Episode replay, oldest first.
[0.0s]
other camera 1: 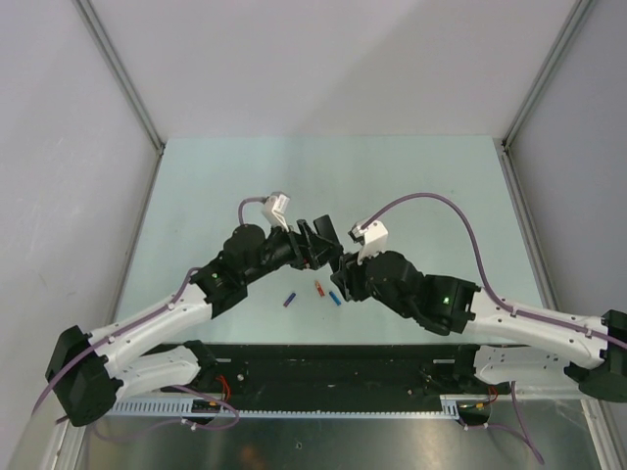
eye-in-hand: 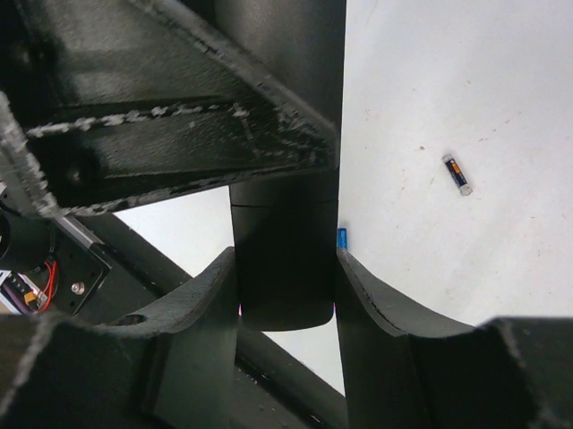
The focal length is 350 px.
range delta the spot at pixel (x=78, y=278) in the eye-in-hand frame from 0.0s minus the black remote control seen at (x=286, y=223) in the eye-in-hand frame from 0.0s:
28cm
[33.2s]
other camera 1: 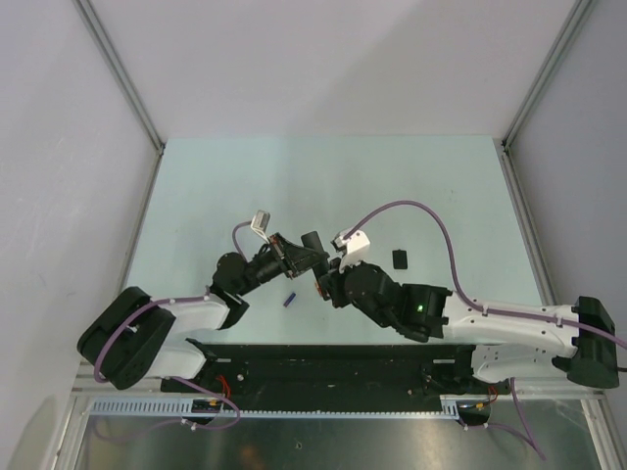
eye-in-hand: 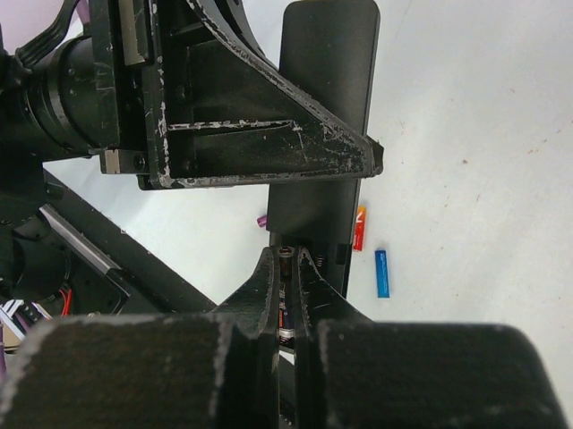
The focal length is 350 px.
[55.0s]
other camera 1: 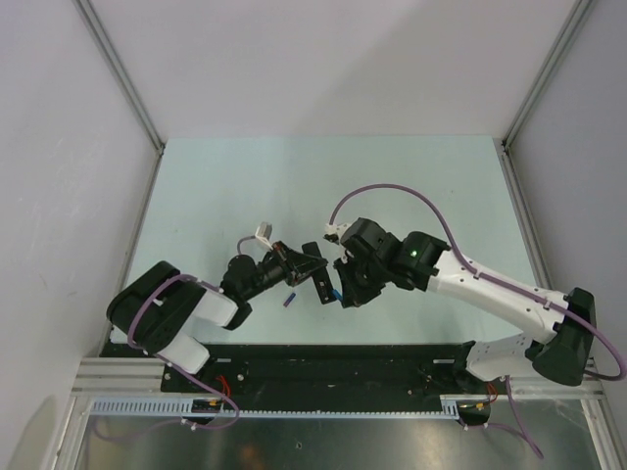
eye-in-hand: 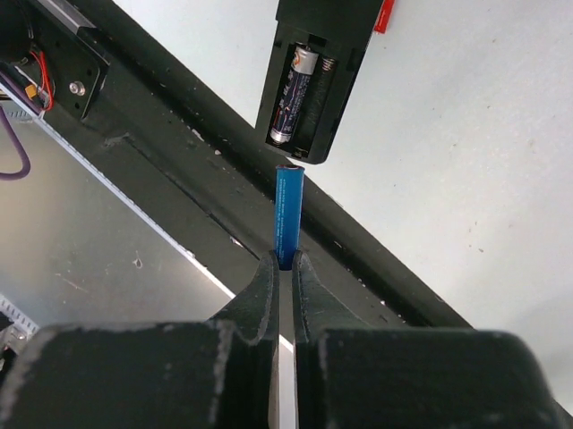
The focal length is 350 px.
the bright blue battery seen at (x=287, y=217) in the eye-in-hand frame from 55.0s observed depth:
15cm
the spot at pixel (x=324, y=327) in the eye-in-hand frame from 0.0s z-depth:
35cm
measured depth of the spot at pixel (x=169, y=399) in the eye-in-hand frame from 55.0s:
3cm
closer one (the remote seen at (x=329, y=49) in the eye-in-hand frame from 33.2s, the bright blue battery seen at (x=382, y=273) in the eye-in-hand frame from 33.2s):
The remote
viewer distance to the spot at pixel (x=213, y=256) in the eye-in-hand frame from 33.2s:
37cm
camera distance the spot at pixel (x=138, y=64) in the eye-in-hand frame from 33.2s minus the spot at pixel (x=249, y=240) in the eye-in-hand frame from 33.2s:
-22cm
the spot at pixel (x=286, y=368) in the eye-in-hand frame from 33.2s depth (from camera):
11cm
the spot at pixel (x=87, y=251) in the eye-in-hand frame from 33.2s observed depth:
41cm
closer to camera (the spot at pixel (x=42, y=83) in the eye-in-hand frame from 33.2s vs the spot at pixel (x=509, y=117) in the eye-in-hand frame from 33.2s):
The spot at pixel (x=42, y=83) in the eye-in-hand frame from 33.2s
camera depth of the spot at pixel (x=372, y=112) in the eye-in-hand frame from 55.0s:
27cm
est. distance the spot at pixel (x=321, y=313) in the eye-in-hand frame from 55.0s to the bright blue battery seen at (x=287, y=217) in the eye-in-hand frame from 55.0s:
7cm
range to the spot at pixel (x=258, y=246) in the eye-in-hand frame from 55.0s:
36cm
